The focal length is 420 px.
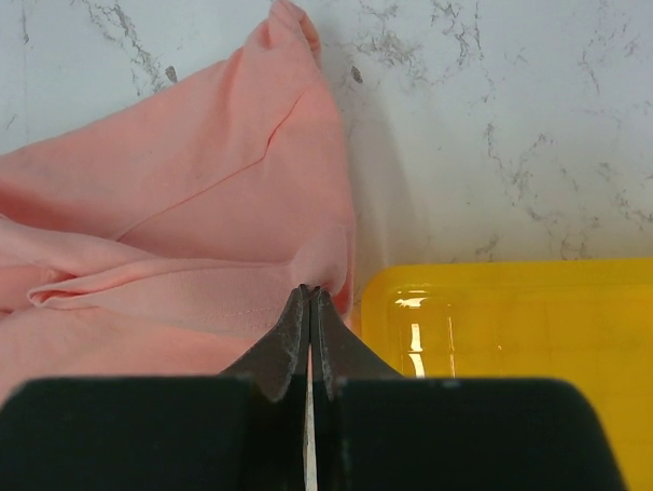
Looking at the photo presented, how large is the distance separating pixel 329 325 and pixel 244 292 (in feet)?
0.484

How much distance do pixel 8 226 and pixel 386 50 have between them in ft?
0.881

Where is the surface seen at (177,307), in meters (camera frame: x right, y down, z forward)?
(-0.088, 0.036, 0.247)

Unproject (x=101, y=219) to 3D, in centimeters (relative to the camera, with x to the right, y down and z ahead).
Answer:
(-14.9, -1.7, 27.4)

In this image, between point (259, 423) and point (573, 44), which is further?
point (573, 44)

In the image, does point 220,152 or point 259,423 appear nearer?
point 259,423

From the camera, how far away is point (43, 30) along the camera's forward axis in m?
0.303

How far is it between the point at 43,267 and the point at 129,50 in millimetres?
161

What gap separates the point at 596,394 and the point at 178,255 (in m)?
0.260

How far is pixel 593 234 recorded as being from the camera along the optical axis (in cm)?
24.9

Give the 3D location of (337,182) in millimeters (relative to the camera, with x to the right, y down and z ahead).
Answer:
(6, -36, 246)

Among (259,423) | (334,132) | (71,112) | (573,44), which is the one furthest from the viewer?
(71,112)

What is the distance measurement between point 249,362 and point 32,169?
0.899ft

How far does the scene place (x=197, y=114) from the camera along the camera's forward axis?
0.885 feet

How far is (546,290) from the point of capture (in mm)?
243

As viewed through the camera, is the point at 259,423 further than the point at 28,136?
No

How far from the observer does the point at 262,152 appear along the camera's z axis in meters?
0.261

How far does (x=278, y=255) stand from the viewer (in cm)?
26.0

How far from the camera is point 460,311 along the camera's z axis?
0.812 ft

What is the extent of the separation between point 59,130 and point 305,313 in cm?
27.2

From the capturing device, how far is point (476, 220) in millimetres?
257

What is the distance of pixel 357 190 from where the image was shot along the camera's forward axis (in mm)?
266

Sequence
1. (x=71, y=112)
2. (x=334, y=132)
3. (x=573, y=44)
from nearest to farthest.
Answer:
(x=334, y=132)
(x=573, y=44)
(x=71, y=112)
